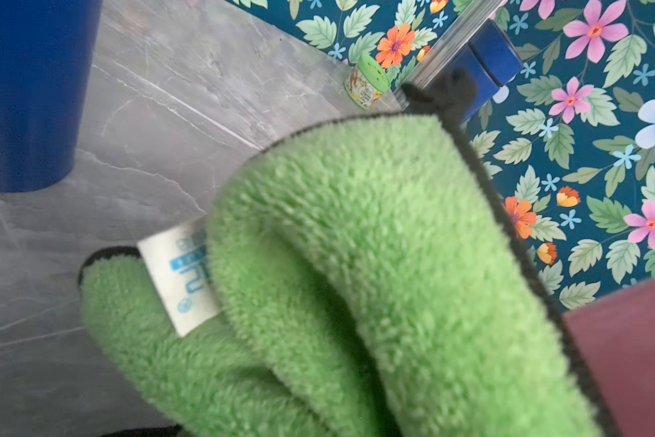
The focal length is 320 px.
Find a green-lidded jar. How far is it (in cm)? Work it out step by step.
Location: (368, 83)
Edges: (350, 96), (381, 67)
Span in the image = sqrt((381 - 350)^2 + (96 - 67)^2) = 42 px
Real span ≈ 7.1 cm
Distance = focal length * real span / span in the image = 320 * 7.1 / 42 = 54.1 cm
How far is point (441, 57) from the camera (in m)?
0.678
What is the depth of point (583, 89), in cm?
55.3
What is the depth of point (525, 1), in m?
0.594
